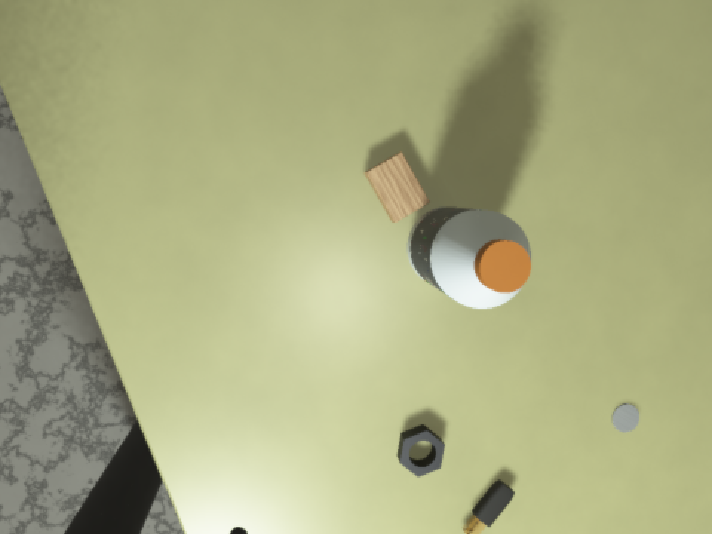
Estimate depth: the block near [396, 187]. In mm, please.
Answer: 545 mm, roughly.
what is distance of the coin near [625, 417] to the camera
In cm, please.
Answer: 59.8 cm.
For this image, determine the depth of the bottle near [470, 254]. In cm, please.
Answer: I'd say 43.8 cm.
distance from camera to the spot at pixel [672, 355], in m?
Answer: I'd say 0.599 m.
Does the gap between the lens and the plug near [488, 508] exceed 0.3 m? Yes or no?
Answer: Yes.
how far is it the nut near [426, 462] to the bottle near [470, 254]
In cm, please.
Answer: Looks like 21.2 cm.
